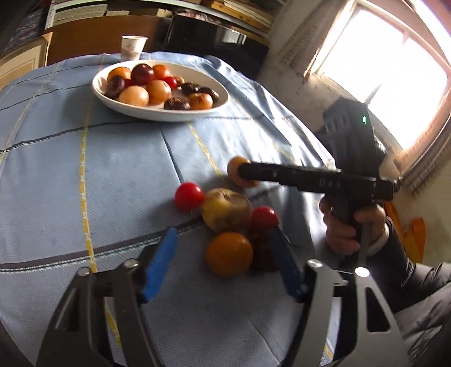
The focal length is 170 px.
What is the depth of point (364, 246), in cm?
15.6
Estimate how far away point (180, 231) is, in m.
0.152
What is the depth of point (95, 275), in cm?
6.5
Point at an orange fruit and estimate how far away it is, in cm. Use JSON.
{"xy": [229, 253], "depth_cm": 12.3}
